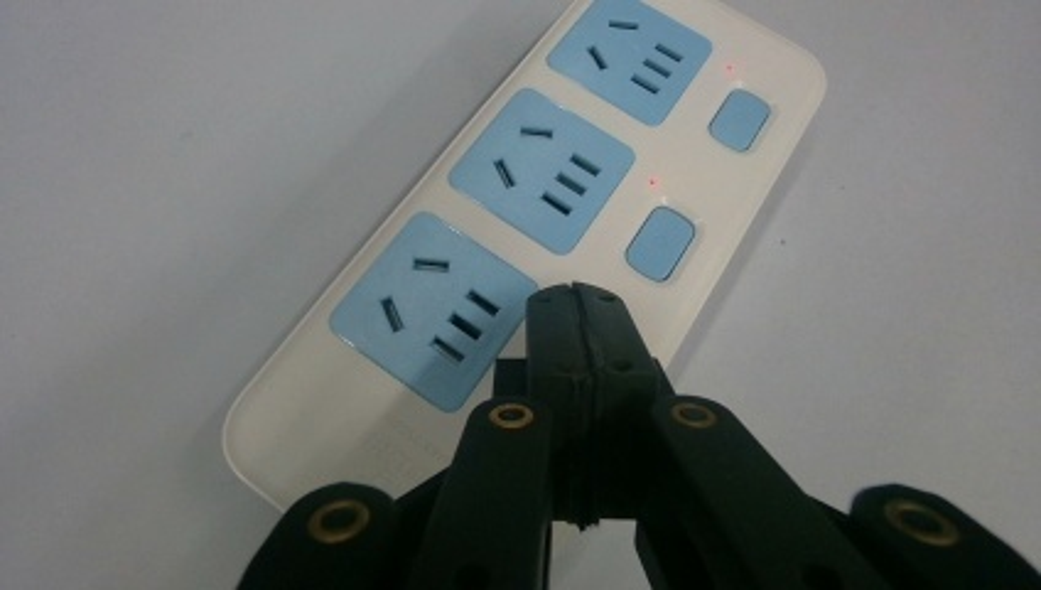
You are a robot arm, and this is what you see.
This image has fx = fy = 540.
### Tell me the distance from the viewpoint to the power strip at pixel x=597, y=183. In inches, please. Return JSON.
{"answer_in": 5.0}

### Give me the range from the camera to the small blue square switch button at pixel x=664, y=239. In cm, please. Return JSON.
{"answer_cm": 12.6}

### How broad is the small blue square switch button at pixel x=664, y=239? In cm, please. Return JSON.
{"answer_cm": 1.1}

